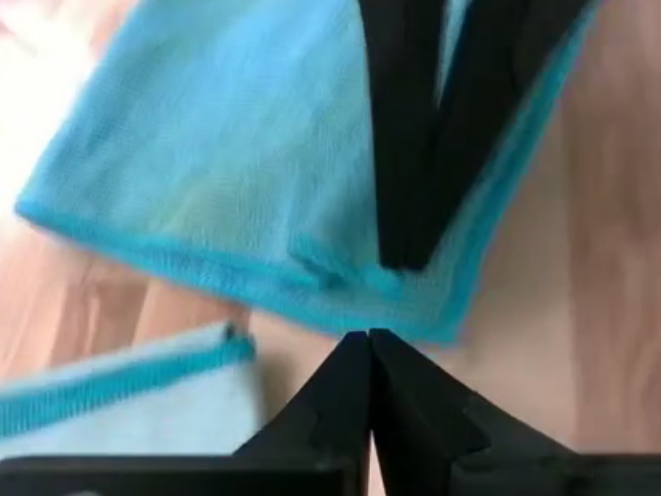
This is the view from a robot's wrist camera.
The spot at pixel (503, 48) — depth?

7.9 centimeters.

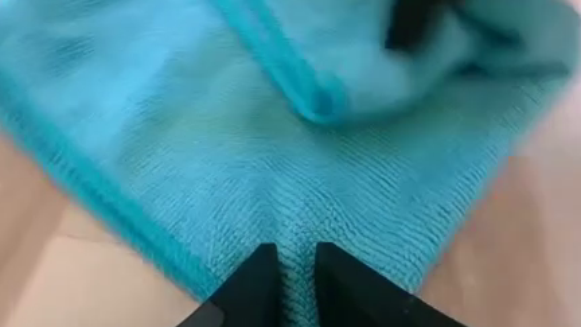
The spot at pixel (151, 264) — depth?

10.6 centimeters.

